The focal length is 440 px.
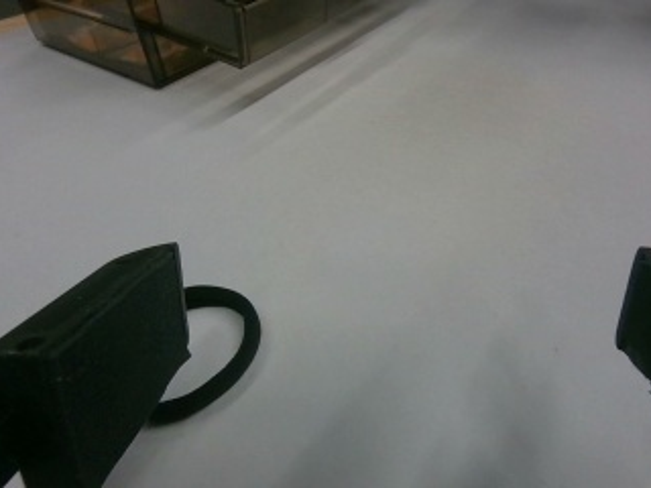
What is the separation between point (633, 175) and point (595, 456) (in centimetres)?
15.5

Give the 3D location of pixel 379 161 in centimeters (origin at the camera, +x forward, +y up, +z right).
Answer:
(22.9, 4.3, 2.8)

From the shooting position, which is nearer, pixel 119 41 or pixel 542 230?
pixel 542 230

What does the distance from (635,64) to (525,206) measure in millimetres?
202

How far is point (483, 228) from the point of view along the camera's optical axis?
191mm

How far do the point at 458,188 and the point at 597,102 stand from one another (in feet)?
0.45

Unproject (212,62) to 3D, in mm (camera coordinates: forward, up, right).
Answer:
(314, 127, -78)

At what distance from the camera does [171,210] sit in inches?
8.20

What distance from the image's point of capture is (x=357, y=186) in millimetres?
215

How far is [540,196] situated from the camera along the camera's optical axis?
0.20m

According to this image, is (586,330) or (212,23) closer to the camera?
(586,330)

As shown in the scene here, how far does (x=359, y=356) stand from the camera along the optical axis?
15.0 centimetres

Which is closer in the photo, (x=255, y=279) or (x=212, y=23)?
(x=255, y=279)

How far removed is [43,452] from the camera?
0.208 feet

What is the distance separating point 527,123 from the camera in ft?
0.82

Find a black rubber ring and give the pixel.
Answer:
(218,352)

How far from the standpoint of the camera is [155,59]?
0.28 m

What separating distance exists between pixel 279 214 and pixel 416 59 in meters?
0.18
